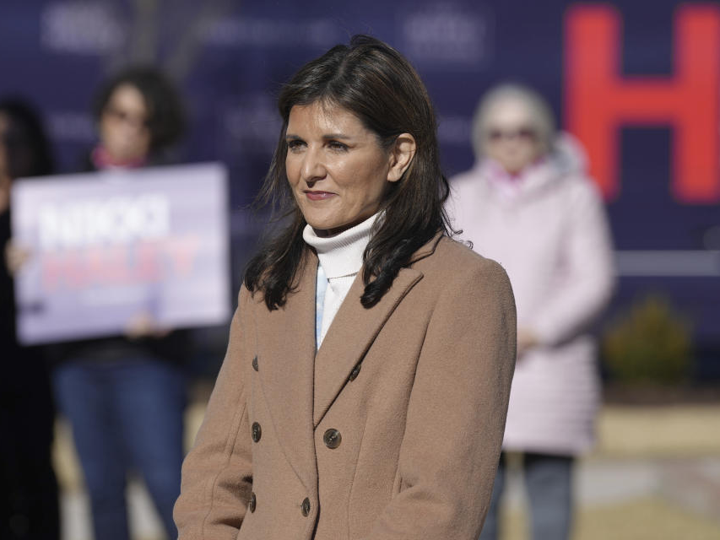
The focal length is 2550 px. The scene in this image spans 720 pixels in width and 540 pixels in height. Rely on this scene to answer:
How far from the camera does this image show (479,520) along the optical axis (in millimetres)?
4323

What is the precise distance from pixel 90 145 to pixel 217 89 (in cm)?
105

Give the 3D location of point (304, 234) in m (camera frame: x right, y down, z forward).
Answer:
(-0.10, -0.06, 4.72)

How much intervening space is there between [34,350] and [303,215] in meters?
5.84

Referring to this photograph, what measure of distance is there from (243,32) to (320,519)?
14.1 metres

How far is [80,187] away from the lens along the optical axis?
9576 millimetres

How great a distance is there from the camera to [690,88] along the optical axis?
18660 millimetres

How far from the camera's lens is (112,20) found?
60.5 ft

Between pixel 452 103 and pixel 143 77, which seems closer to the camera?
pixel 143 77

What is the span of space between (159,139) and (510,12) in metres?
9.51

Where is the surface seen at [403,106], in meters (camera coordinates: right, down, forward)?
(0.08, -0.29, 4.53)

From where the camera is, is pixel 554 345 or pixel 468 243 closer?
pixel 468 243

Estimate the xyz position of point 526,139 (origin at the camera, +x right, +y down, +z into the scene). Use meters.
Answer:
(0.64, -0.50, 9.78)

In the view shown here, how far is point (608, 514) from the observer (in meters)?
14.3

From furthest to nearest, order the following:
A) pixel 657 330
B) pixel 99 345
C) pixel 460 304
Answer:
1. pixel 657 330
2. pixel 99 345
3. pixel 460 304

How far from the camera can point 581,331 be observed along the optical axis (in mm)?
9488

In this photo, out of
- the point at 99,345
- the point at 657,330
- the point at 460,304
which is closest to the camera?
the point at 460,304

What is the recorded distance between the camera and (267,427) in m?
4.62

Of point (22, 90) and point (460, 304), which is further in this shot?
point (22, 90)

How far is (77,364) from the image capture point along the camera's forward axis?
926 centimetres

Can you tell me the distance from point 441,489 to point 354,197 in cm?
63

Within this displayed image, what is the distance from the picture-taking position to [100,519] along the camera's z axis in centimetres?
938

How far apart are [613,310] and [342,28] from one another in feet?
45.2
